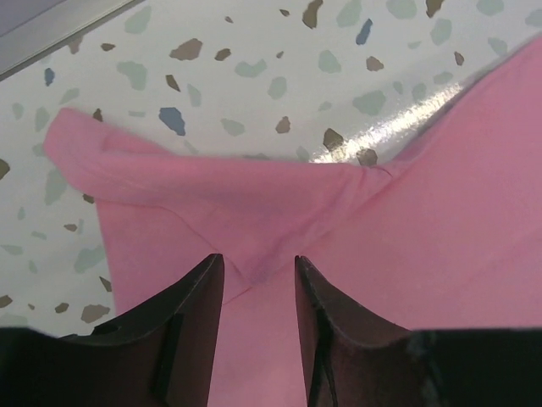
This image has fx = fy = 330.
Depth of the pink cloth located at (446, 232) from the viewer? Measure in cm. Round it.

21 cm

